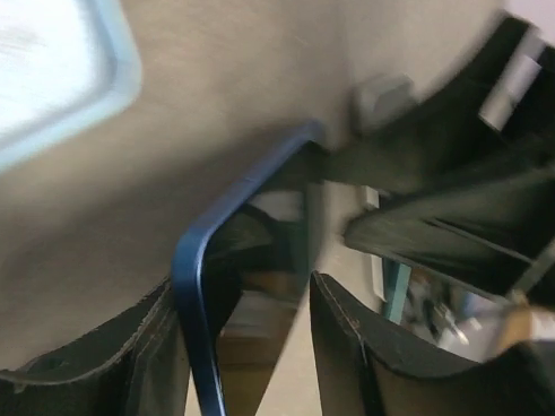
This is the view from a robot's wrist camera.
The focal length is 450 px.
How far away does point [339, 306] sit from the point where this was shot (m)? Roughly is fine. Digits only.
0.11
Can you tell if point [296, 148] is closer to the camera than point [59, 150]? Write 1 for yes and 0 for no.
0
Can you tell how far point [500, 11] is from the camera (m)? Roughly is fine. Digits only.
0.53
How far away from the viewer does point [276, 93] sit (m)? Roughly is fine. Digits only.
0.21
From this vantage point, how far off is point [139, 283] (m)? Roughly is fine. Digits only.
0.16
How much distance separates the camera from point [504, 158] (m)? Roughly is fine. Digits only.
0.18
